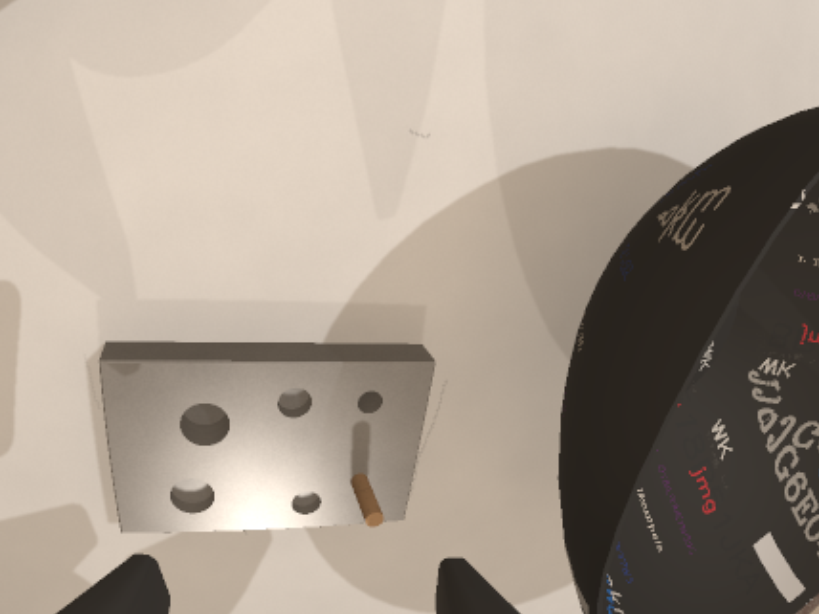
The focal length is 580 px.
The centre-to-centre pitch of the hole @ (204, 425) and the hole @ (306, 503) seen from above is 4.0 cm.
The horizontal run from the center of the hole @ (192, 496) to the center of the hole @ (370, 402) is 5.7 cm.
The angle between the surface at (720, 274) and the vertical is 7°.
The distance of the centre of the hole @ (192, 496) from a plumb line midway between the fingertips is 2.5 cm.
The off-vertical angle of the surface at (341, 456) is 90°.
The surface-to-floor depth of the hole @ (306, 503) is 0.4 cm.
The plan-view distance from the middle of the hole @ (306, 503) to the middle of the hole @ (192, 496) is 3.3 cm.
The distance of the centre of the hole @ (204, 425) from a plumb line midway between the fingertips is 2.2 cm.
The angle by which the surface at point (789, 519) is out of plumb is 24°.
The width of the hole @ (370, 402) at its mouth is 0.7 cm.
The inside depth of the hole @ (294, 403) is 0.5 cm.
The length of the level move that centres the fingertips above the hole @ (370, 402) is 3.2 cm.
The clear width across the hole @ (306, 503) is 0.9 cm.
